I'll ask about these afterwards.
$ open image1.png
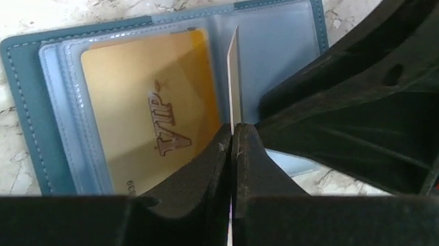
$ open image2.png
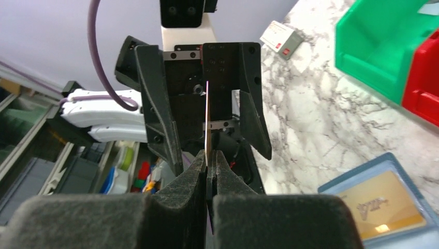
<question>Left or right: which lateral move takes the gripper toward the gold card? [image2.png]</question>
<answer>Right.</answer>
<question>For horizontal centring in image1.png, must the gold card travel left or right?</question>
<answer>Right.</answer>
